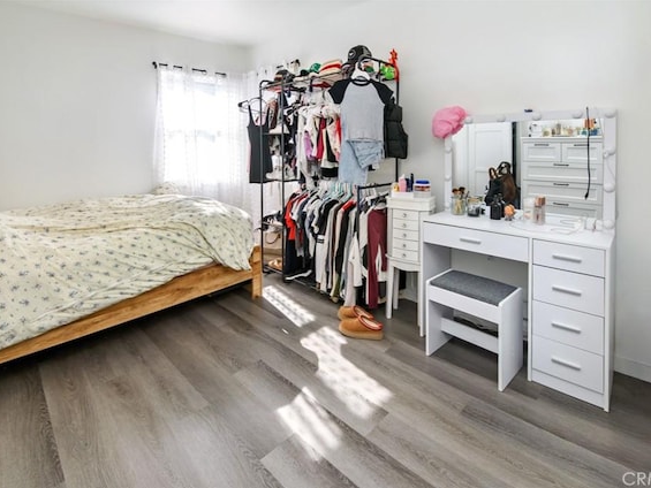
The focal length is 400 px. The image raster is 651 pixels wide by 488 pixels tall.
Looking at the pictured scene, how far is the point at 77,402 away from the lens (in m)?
2.01

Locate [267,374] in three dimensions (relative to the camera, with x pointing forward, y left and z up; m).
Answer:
(2.25, 0.33, -0.74)

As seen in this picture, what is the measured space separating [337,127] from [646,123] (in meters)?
1.87

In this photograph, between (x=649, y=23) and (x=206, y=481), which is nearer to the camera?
(x=206, y=481)

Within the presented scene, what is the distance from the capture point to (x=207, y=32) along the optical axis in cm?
422

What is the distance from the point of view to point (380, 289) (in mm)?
3096

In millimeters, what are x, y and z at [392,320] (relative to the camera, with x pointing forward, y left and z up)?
(2936, -491, -565)

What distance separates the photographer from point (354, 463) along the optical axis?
1605 mm

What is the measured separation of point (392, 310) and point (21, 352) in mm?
2384

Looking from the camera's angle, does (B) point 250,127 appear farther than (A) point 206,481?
Yes

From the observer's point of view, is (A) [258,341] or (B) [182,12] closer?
(A) [258,341]

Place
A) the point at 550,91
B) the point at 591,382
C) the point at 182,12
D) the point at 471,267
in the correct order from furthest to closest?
1. the point at 182,12
2. the point at 471,267
3. the point at 550,91
4. the point at 591,382

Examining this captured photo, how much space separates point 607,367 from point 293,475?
1.50 metres

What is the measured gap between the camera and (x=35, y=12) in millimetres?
3485

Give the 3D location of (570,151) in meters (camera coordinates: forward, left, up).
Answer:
(2.27, -1.39, 0.52)

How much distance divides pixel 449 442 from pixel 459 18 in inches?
104

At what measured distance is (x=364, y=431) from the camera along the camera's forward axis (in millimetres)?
1787

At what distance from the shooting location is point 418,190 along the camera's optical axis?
2824mm

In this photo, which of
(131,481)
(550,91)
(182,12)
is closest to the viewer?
(131,481)

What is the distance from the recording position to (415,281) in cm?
326

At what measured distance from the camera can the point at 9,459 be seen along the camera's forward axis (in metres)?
1.64

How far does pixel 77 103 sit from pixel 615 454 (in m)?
4.70

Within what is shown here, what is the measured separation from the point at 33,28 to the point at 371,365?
4054 mm
